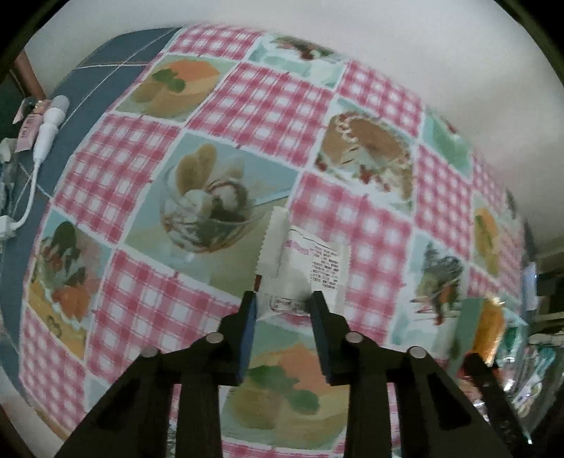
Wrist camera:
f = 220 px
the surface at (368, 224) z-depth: 184 millimeters
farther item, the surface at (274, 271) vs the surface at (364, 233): the surface at (364, 233)
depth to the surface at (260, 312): 122 millimeters
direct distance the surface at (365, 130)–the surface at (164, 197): 216 millimeters
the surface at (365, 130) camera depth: 206 millimeters
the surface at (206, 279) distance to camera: 152 millimeters
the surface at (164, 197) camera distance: 158 millimeters
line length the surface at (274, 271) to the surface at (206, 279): 59 millimeters
